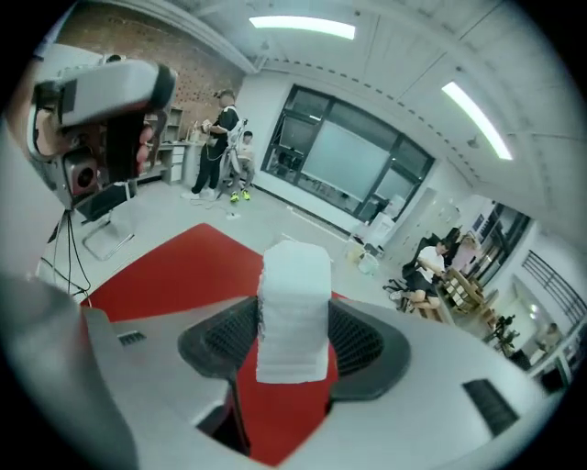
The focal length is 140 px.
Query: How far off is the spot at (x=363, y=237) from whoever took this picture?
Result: ~265.4 centimetres
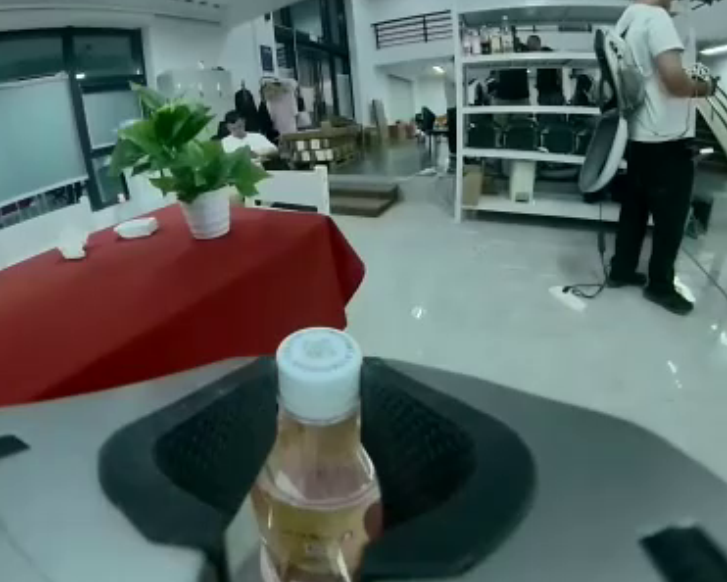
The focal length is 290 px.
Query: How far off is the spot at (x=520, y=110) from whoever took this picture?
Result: ~193.2 centimetres
